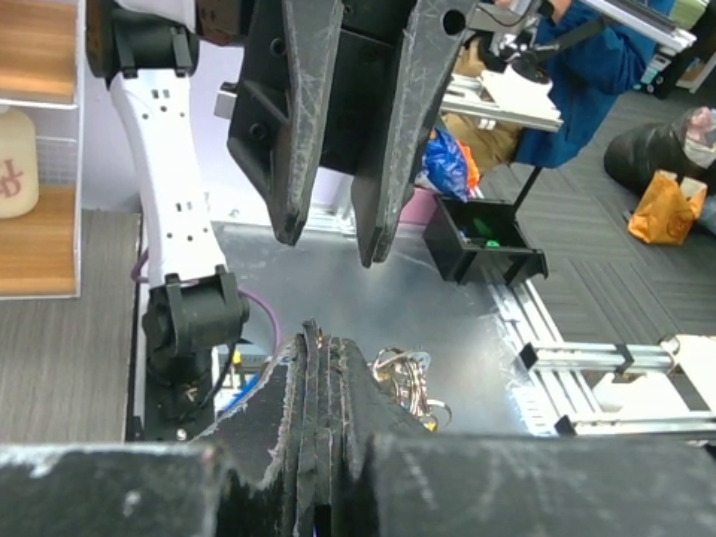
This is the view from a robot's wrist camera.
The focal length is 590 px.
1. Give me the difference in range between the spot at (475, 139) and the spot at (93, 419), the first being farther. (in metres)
0.90
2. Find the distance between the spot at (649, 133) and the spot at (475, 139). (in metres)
2.26
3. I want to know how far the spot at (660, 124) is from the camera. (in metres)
3.27
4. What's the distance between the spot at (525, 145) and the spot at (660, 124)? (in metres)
2.19
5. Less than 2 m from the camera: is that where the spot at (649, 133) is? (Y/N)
N
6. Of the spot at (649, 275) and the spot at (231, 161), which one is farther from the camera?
spot at (649, 275)
